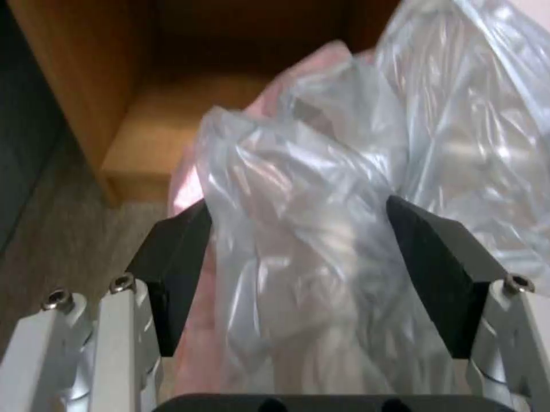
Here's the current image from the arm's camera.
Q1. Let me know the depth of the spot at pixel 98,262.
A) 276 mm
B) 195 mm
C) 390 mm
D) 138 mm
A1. C

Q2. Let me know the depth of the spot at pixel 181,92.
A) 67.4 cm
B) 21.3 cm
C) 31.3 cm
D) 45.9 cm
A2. D

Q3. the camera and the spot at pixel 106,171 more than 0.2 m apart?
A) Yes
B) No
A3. A

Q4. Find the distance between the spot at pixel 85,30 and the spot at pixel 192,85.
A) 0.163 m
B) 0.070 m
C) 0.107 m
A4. A

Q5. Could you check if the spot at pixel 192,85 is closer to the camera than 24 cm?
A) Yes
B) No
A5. B

